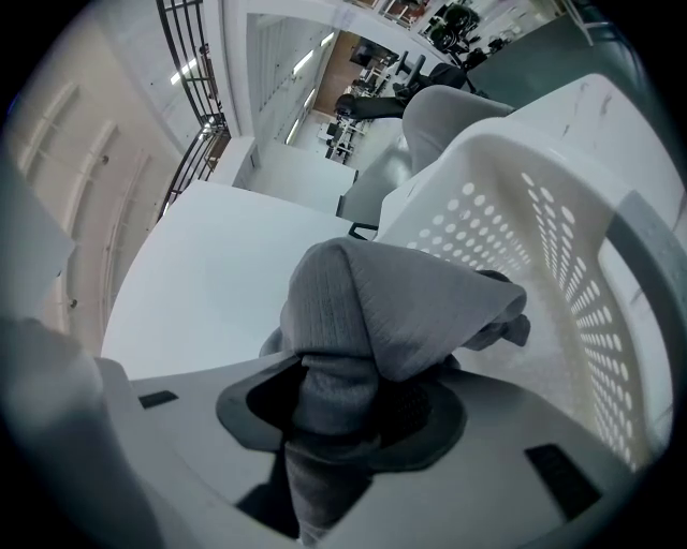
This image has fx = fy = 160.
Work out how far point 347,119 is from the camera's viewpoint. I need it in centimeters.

Estimated at 409.5 centimeters.

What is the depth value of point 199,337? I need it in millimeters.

About 922 millimeters from the camera.

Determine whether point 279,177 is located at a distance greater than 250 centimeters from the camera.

Yes.

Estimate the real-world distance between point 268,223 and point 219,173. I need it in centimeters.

About 242.6 centimeters, straight-line.

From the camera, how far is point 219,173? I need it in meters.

I'd estimate 2.283 meters.

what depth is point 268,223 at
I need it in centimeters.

It's 122.2 centimeters away.

